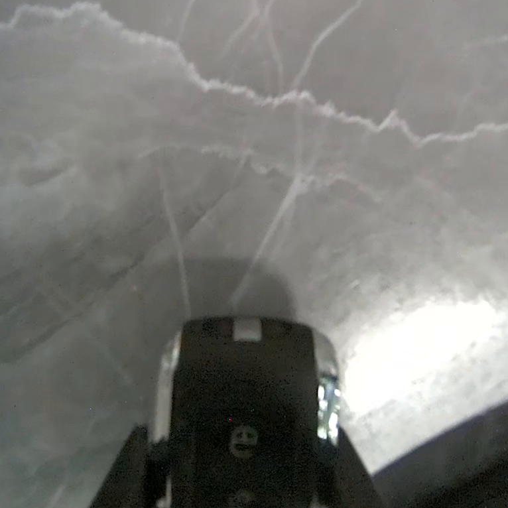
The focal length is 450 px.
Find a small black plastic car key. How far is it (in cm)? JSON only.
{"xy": [245, 430], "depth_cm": 7.3}
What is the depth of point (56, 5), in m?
0.086
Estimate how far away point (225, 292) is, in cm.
9.4
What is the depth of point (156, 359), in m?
0.096
